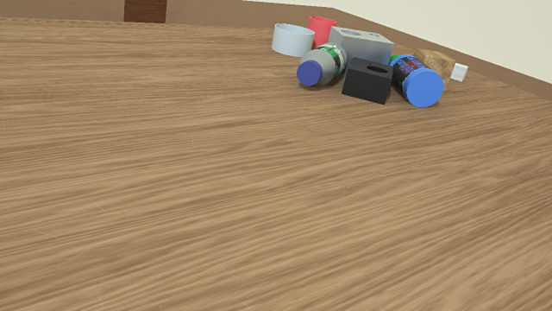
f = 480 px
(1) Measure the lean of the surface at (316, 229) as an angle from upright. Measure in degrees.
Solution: 90°.
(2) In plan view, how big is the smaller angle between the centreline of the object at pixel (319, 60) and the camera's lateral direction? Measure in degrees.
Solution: 69°.
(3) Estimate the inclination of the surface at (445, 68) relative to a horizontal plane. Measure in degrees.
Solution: 90°.
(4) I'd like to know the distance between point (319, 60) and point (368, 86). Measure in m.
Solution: 0.07 m.
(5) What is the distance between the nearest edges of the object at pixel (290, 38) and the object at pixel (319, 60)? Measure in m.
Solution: 0.07 m.
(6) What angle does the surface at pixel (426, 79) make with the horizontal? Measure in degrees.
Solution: 90°.
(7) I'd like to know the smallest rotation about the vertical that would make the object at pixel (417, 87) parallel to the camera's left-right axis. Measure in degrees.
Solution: 85°.
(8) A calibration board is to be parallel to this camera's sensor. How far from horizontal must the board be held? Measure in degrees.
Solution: 65°.
